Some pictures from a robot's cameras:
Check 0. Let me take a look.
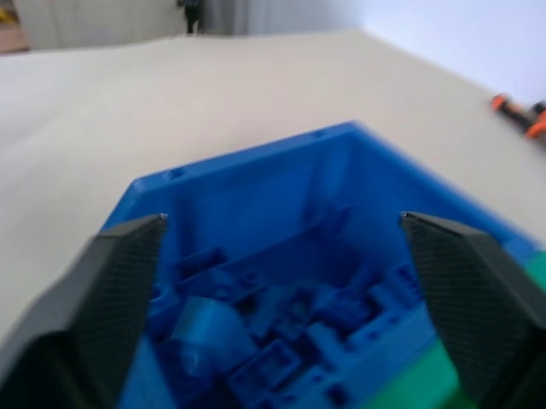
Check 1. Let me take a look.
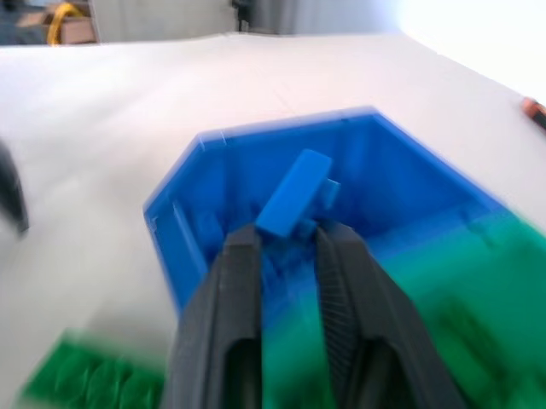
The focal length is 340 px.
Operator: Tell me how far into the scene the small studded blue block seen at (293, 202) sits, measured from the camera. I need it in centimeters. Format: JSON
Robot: {"result_cm": 9.6}
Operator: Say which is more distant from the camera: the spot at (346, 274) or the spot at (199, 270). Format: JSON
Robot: {"result": "spot at (199, 270)"}
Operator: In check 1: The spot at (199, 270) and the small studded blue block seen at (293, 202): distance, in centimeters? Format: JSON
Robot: {"result_cm": 7.4}
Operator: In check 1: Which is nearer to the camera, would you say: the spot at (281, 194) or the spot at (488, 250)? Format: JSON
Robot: {"result": "spot at (281, 194)"}
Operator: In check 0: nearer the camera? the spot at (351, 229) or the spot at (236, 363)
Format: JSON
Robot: {"result": "spot at (236, 363)"}
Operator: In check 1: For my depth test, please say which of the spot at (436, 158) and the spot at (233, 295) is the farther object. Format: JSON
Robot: {"result": "spot at (436, 158)"}
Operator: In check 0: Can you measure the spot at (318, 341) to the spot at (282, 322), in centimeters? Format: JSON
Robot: {"result_cm": 2.5}
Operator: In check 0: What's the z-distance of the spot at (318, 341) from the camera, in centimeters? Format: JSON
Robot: {"result_cm": 17.9}
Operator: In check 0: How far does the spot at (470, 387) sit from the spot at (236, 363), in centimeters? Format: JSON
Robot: {"result_cm": 12.8}
